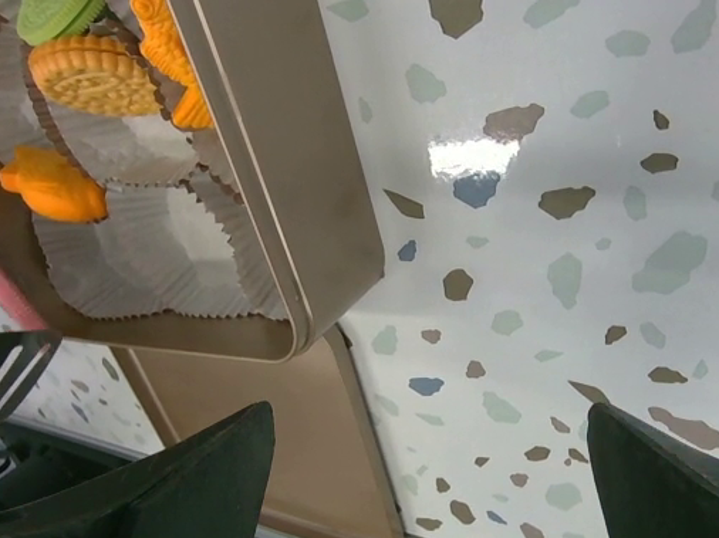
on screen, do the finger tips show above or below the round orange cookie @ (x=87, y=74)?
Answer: below
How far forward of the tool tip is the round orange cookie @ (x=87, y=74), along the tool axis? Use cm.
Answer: 12.0 cm
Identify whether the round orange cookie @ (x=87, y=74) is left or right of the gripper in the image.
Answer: left
